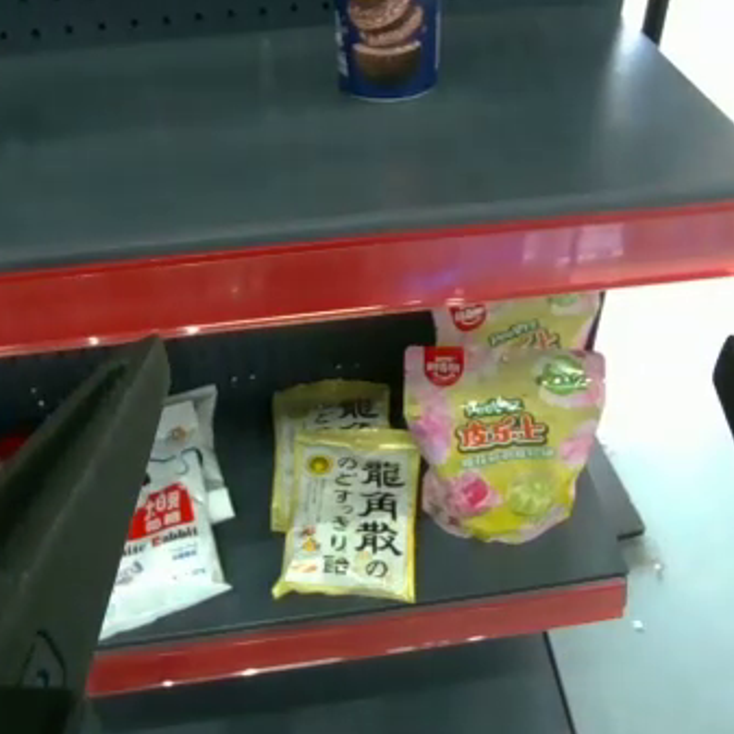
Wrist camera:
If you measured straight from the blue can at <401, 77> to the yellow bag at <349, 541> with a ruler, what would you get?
The estimated distance from the yellow bag at <349, 541> to the blue can at <401, 77> is 42 centimeters.
